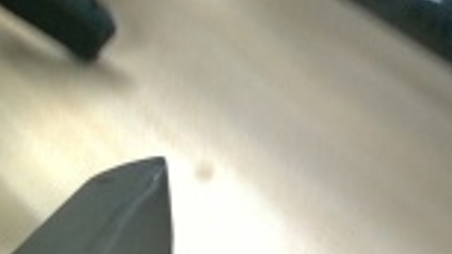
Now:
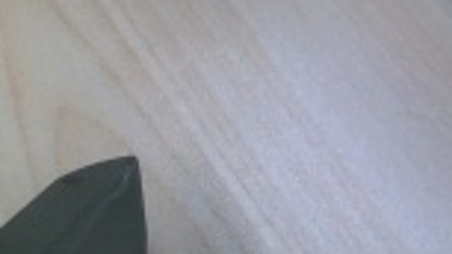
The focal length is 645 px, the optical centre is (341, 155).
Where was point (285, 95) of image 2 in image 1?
out of view
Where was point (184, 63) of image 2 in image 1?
out of view
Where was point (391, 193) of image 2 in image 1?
out of view
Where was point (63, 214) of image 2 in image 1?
on the gripper
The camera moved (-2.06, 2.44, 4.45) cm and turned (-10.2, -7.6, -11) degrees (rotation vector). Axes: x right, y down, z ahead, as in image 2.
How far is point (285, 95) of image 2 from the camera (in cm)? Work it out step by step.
Match in image 1: out of view, so can't triangulate
Depth ≈ 12.0 cm
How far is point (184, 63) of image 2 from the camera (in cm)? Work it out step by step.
Match in image 1: out of view, so can't triangulate
Depth ≈ 12.4 cm
